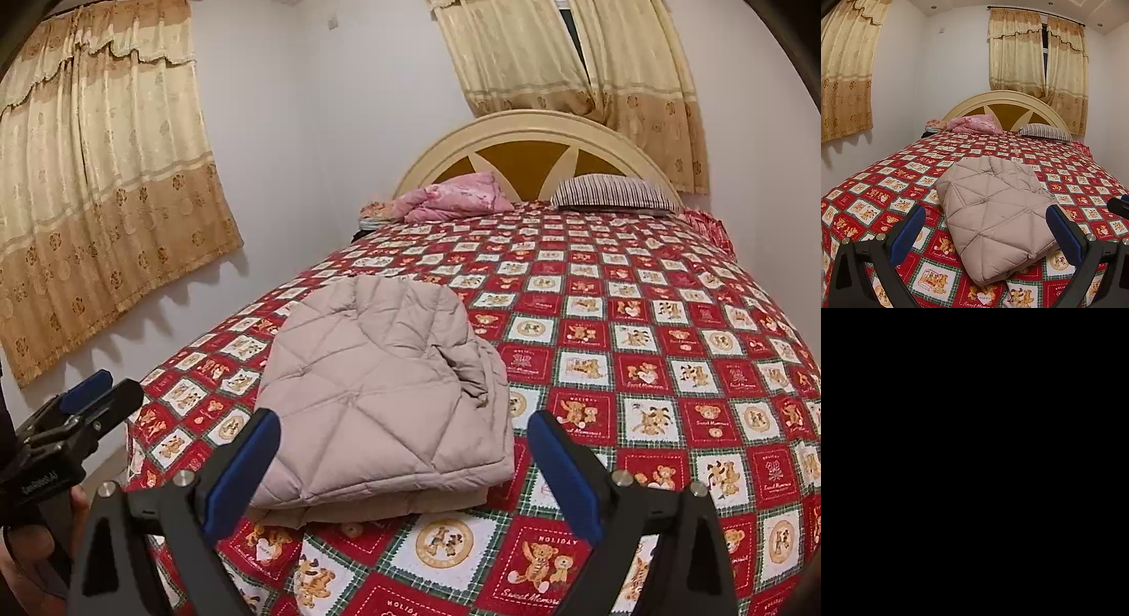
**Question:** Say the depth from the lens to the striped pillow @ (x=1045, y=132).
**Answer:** Roughly 1.48 m

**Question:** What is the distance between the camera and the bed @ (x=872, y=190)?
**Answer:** Roughly 0.46 m

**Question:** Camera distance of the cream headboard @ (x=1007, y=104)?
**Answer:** Roughly 1.82 m

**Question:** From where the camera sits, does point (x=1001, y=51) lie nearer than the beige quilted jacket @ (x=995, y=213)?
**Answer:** Nope

